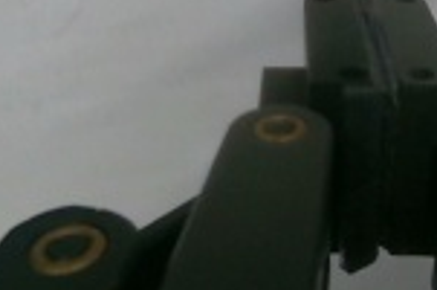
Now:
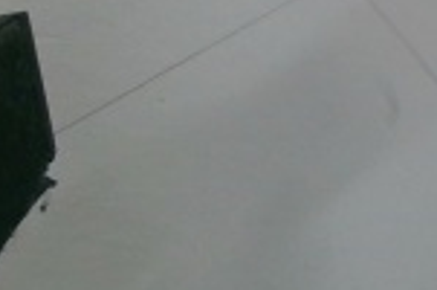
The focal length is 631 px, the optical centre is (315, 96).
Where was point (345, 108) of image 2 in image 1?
out of view
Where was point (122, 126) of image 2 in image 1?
out of view
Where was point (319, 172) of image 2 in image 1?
out of view
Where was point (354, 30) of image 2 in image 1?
out of view
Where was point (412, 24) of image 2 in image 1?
out of view
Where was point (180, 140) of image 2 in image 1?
out of view
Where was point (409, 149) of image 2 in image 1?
out of view
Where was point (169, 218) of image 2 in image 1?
out of view
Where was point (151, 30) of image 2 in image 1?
out of view
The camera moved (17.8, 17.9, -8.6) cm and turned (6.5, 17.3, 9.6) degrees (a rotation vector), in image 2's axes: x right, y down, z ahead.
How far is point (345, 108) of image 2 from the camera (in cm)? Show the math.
Match in image 1: out of view, so can't triangulate
Depth by eye ≈ 19.7 cm
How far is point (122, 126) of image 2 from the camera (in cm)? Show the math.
Match in image 1: out of view, so can't triangulate
Depth by eye ≈ 17.9 cm
